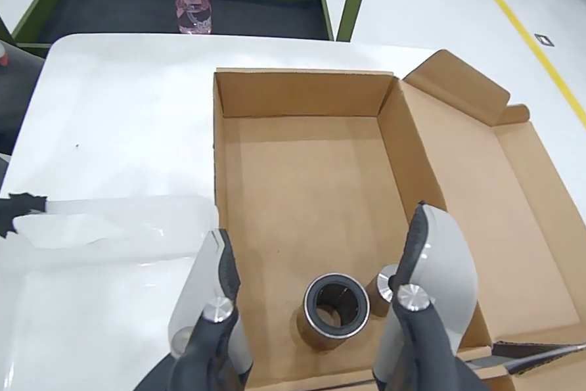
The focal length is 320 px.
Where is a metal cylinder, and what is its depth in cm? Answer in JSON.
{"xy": [332, 312], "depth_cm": 29.1}
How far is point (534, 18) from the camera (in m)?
2.026
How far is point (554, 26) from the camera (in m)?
2.030
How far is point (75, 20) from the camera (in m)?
0.663
